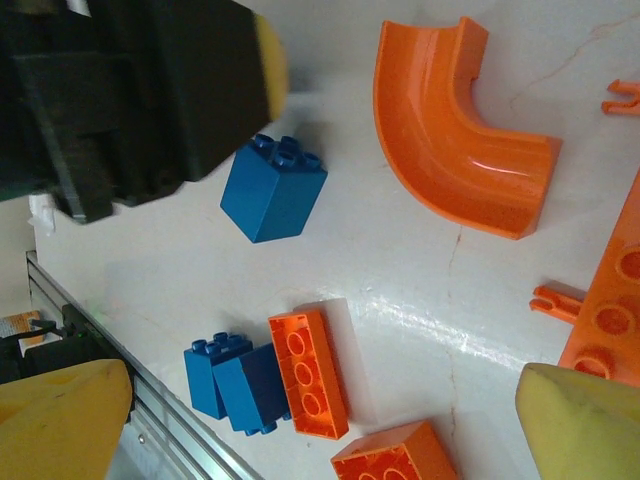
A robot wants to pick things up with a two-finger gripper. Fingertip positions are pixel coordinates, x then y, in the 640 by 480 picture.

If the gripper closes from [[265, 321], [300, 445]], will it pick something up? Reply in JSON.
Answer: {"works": true}

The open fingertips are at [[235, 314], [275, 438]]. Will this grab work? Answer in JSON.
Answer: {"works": true}

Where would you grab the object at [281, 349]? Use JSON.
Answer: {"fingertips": [[255, 326], [283, 437]]}

